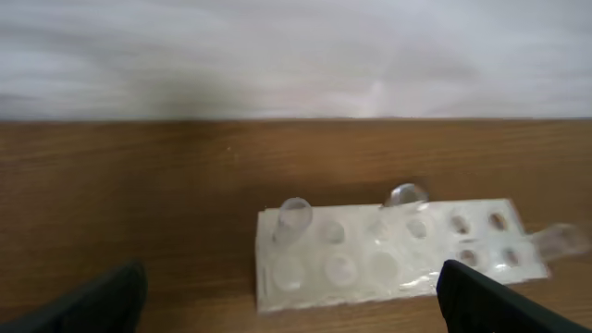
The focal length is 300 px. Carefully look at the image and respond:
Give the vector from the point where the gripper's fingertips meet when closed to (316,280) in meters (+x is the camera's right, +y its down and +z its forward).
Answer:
(0.015, 0.030, 0.078)

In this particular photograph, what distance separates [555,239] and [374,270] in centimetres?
25.5

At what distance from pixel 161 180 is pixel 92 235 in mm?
71

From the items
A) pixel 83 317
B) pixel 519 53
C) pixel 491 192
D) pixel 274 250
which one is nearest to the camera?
pixel 83 317

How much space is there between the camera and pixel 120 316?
8.5cm

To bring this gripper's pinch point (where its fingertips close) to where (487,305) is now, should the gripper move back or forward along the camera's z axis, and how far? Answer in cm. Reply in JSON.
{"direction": "back", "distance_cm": 2.4}

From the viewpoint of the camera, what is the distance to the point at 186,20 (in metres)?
0.22

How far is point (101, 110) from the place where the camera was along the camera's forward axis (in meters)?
0.30

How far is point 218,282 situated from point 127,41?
20.6cm

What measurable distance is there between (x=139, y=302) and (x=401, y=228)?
157mm

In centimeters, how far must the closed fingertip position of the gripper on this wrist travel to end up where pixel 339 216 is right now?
10.0

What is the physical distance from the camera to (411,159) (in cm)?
33.2

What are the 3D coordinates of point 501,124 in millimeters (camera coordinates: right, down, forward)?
(267, -54, 375)

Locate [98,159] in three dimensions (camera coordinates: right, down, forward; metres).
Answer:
(-0.185, -0.007, 0.286)

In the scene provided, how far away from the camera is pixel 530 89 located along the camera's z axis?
335 mm

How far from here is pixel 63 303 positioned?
6.6 centimetres

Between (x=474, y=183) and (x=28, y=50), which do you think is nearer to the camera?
(x=28, y=50)

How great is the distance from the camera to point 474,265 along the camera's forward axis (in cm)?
19.0

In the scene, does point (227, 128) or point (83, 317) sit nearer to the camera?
point (83, 317)

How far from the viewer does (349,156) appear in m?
0.32

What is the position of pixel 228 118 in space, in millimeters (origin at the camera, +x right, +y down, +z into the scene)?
(-67, -53, 326)

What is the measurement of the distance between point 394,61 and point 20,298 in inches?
14.31

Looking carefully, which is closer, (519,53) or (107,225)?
(107,225)

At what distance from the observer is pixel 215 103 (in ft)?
0.99

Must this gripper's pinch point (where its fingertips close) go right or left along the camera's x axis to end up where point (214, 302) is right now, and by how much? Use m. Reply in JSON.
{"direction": "left", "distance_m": 0.062}

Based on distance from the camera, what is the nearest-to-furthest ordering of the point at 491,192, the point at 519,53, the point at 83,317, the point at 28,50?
the point at 83,317 → the point at 28,50 → the point at 519,53 → the point at 491,192
